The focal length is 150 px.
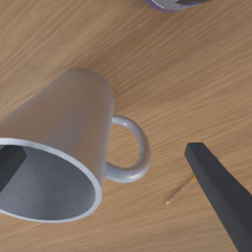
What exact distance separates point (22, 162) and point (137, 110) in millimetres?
125

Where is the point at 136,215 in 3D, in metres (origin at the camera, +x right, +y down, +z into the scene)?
(0.022, 0.196, 0.321)

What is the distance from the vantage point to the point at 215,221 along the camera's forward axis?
2216mm

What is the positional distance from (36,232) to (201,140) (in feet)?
1.458

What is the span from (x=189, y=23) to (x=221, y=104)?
9.6 centimetres

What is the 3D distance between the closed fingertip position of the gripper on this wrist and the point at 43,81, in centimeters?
12.1

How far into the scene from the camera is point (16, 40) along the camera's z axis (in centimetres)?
13.5

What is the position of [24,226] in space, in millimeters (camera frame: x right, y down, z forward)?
(-241, 238, 347)

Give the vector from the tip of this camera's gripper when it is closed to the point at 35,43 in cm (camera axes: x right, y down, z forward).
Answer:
(-7.3, -9.2, 5.0)

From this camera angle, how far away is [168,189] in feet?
0.877

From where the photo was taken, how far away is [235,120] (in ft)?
0.610

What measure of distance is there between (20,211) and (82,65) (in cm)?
13.0

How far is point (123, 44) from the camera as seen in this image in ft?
0.453

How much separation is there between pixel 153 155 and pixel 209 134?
0.080m

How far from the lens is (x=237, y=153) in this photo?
218mm

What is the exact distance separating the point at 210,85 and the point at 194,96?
0.020m

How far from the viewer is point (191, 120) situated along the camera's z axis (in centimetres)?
18.5

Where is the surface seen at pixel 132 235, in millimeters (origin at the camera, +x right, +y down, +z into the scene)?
(15, 281, 377)

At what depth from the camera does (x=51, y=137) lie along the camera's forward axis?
0.060 m

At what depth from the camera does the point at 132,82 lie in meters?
0.158
